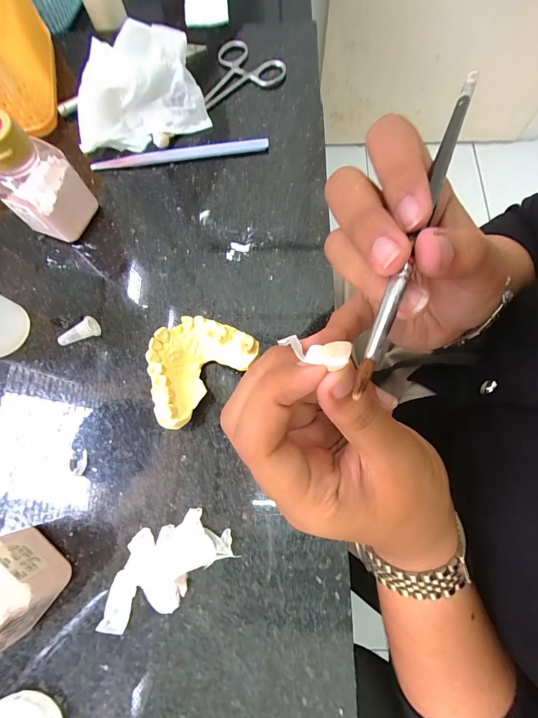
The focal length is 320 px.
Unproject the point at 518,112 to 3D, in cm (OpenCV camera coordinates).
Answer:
(85.8, -84.7, 109.6)

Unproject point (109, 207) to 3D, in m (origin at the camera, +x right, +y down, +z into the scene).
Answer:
(-0.121, -0.115, 0.243)

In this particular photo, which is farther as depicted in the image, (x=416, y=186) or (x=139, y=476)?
(x=139, y=476)

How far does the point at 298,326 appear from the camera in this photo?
21.3cm

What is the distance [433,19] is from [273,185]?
3.382 ft

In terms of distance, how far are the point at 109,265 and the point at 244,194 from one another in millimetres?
113

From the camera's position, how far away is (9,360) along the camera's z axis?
21.2cm

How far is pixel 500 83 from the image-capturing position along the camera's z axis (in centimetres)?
99.6

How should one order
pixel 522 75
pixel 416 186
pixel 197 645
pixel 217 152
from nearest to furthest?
1. pixel 416 186
2. pixel 197 645
3. pixel 217 152
4. pixel 522 75

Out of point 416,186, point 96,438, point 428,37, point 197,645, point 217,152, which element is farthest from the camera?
point 428,37

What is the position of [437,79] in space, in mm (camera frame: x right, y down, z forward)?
(541, -894, 1020)

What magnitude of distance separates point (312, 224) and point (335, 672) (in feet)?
0.875

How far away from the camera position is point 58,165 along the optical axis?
0.209 m

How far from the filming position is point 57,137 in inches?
10.44

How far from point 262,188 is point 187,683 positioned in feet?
1.007

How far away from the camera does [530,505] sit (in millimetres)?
162

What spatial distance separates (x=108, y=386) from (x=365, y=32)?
42.14 inches

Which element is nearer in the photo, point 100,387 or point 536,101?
point 100,387

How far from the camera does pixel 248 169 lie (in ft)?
0.815

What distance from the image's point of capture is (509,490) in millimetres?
175

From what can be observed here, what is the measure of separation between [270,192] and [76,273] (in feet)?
0.505

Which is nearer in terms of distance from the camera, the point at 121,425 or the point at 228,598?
the point at 228,598

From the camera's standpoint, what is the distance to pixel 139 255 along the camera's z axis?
23.1cm
